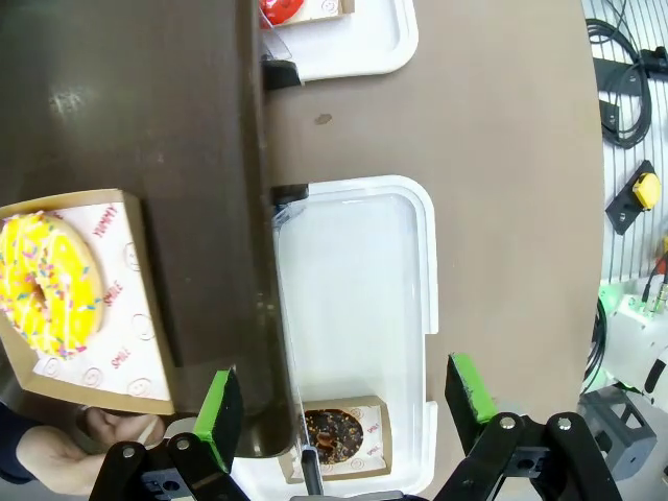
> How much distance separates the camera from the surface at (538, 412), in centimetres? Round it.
48 centimetres.
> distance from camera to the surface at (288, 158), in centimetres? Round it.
39 centimetres.
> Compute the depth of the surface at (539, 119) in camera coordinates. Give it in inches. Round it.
15 inches.
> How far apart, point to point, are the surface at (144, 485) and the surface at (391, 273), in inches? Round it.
14 inches.
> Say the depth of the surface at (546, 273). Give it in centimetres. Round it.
42 centimetres.
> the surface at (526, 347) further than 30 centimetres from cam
Yep.
